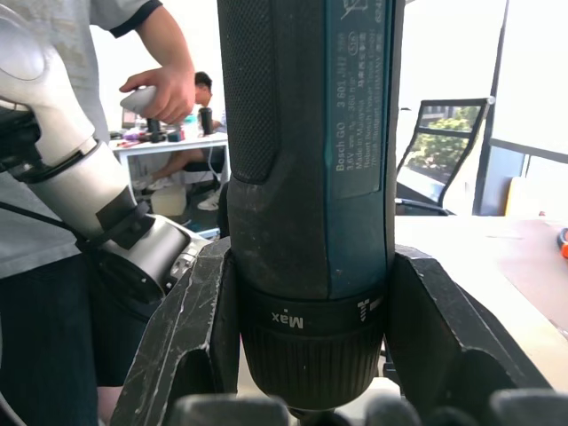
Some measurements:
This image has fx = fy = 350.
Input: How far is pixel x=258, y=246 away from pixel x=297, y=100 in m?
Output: Around 0.031 meters
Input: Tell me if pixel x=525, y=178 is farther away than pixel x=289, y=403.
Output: Yep
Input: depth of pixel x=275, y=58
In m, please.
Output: Around 0.060 meters
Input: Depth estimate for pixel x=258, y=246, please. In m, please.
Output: Around 0.074 meters
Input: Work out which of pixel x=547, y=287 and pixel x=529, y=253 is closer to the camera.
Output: Pixel x=547, y=287
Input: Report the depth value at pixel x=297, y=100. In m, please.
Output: Around 0.061 meters
